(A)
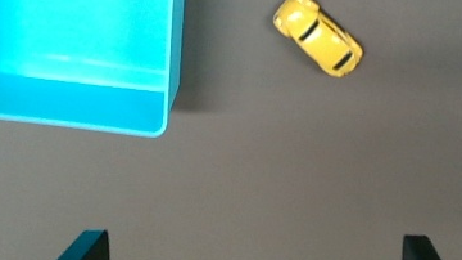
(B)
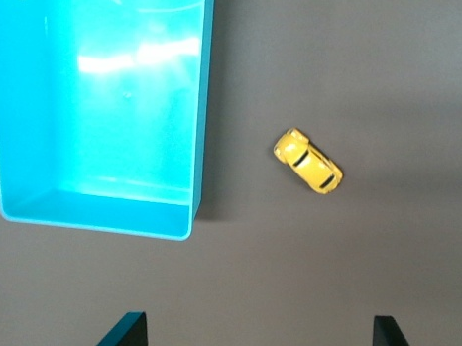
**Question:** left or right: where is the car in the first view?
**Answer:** right

